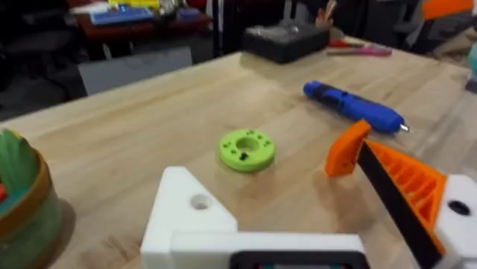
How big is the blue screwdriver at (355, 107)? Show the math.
Actual size ≈ 21.6 cm
Edges: (304, 85), (409, 130)
Apparent size = √((409 - 304)² + (130 - 85)²) = 114 px
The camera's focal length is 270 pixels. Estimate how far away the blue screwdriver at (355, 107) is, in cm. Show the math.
Depth = focal length · actual size / apparent size = 270 · 21.6 / 114 = 51.2 cm
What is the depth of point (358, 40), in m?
0.924
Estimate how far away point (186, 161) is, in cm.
42.5
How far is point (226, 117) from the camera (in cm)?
52.9
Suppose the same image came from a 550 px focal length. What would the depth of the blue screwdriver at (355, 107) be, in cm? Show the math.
Depth = focal length · actual size / apparent size = 550 · 21.6 / 114 = 104.2 cm
